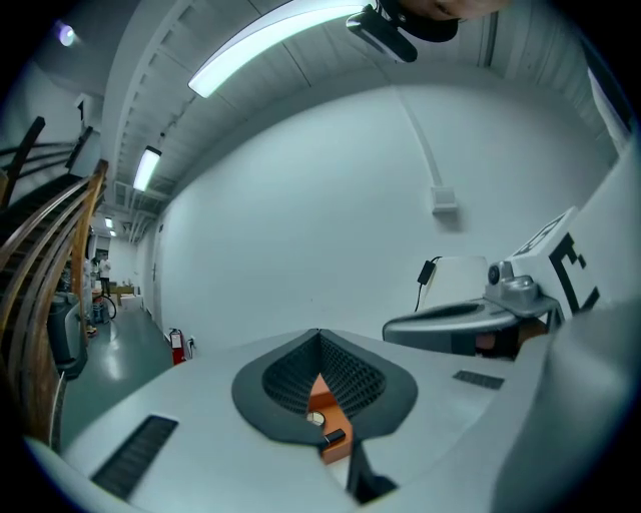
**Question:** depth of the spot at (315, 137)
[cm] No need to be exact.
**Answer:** 72

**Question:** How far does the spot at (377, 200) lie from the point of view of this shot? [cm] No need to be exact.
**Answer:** 56

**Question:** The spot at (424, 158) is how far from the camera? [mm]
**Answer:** 490

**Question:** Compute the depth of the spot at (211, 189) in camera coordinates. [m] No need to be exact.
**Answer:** 1.13

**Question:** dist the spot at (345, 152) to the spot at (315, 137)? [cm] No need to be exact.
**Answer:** 23

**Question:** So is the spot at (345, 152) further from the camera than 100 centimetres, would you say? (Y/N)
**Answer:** N

